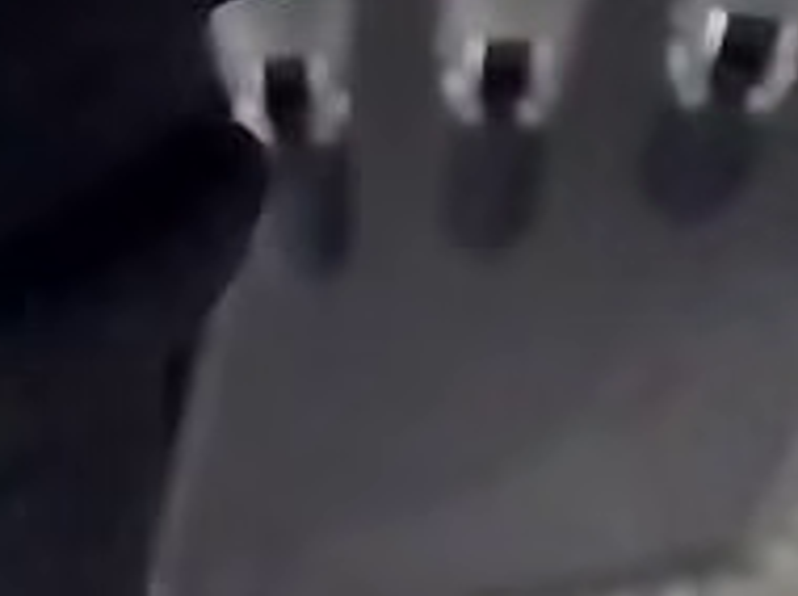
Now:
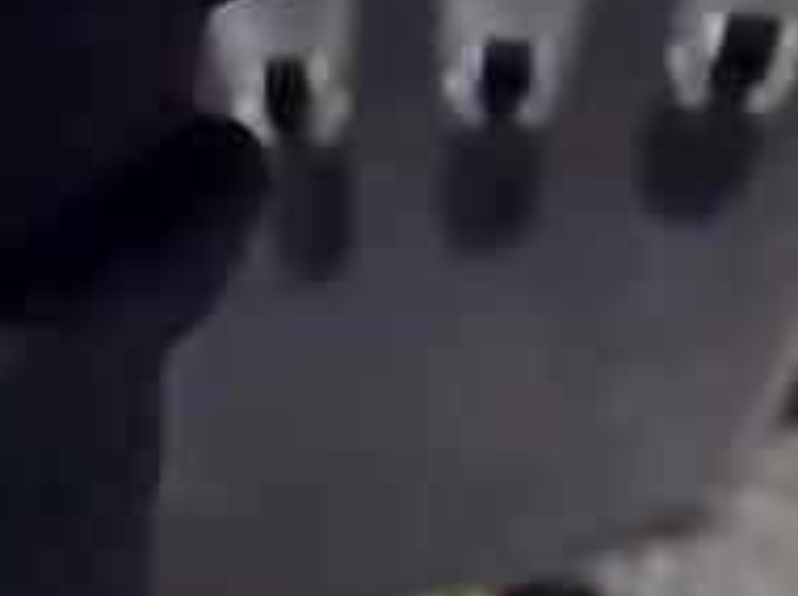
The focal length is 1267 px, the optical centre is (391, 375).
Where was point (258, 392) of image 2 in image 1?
[313, 395]
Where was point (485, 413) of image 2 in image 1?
[532, 433]
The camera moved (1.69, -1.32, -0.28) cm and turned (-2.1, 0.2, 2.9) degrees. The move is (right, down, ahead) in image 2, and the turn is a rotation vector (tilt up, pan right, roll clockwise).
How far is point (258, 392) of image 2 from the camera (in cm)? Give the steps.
Same point in image 1: (313, 395)
Lens distortion: small
Without the rotation = (313, 395) rotated by (2.1, -0.2, -2.9) degrees = (308, 353)
Parallax in x = 308 − 258 = 50 px
Pixels from centre = 308 − 391 = -83 px
Depth = (focal length × move right − pixels from centre × move ahead) / parallax = (1267 × 1.69 − (-83) × (-0.28)) / 50 = (2141.23 − 23.24) / 50 = 2117.99 / 50 = 42.4 cm
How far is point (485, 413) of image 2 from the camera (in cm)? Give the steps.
Same point in image 1: (532, 433)
Lens distortion: small
Without the rotation = (532, 433) rotated by (2.1, -0.2, -2.9) degrees = (529, 379)
Parallax in x = 529 − 485 = 44 px
Pixels from centre = 529 − 391 = 138 px
Depth = (focal length × move right − pixels from centre × move ahead) / parallax = (1267 × 1.69 − 138 × (-0.28)) / 44 = (2141.23 − (-38.64)) / 44 = 2179.87 / 44 = 49.5 cm
